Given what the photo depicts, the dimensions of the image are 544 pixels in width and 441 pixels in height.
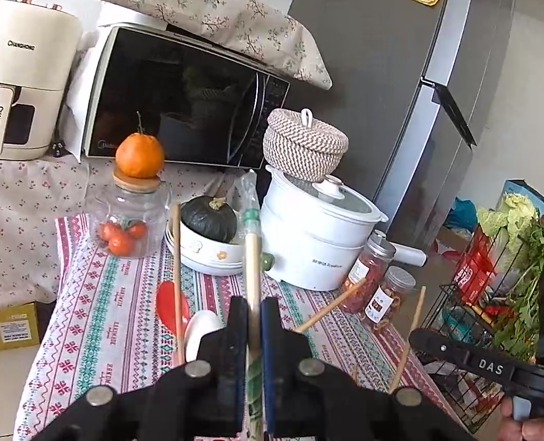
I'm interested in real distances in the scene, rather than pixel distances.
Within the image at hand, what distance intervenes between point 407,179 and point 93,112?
2.274 feet

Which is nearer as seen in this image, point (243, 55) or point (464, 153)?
point (243, 55)

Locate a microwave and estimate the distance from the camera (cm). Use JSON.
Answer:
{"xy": [185, 104], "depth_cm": 57.9}

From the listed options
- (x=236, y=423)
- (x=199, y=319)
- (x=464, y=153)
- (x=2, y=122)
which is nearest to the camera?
(x=236, y=423)

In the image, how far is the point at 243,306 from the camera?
114 mm

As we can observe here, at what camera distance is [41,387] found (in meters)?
0.22

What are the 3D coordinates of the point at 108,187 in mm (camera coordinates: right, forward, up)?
(-261, 459, 54)

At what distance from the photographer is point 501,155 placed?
2279 mm

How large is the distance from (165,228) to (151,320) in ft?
0.67

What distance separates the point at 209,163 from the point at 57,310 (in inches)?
18.32

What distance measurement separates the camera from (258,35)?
1.900 ft

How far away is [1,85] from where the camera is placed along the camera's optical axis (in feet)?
1.12

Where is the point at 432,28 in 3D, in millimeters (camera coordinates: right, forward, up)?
(418, 627, 492)

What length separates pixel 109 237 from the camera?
463 mm

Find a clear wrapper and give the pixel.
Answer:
(249, 237)

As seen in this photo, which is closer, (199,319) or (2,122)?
(199,319)

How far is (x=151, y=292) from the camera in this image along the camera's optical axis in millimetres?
428

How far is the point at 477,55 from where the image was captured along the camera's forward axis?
729 millimetres

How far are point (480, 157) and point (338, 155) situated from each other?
8.659ft
